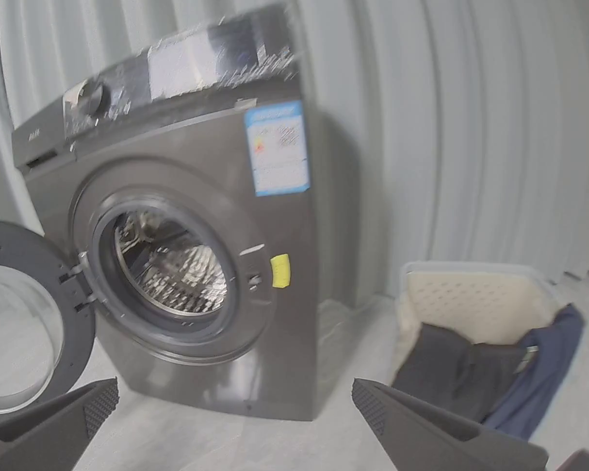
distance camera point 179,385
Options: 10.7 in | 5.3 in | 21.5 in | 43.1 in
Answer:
21.5 in
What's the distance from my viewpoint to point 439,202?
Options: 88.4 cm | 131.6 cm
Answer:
88.4 cm
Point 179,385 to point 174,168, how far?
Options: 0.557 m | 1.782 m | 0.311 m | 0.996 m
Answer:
0.557 m
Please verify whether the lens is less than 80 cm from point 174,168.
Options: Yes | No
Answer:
Yes
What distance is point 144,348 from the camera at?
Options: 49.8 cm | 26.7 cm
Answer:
49.8 cm
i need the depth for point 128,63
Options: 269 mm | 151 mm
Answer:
269 mm
